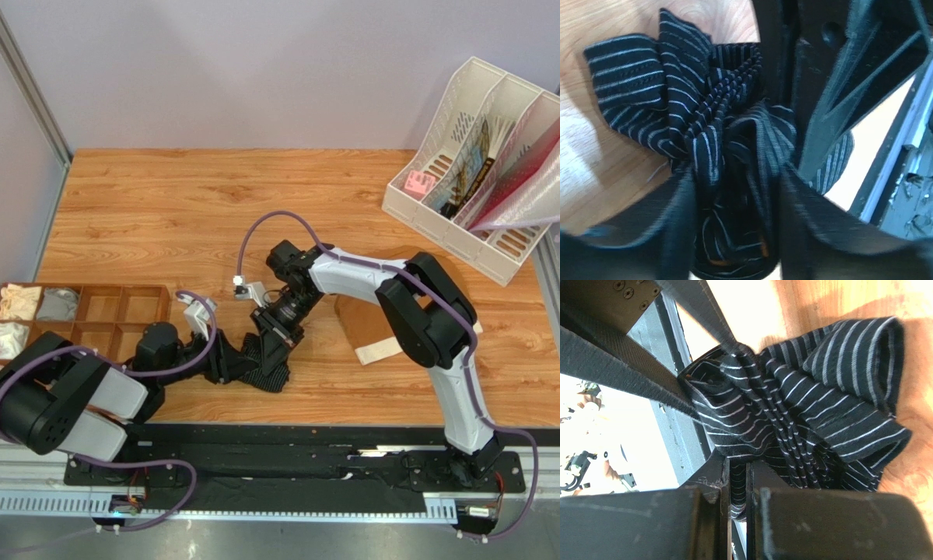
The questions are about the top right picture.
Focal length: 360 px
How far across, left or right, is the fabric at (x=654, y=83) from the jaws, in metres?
left: 0.033 metres
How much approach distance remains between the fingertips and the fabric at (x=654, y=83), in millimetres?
21 millimetres
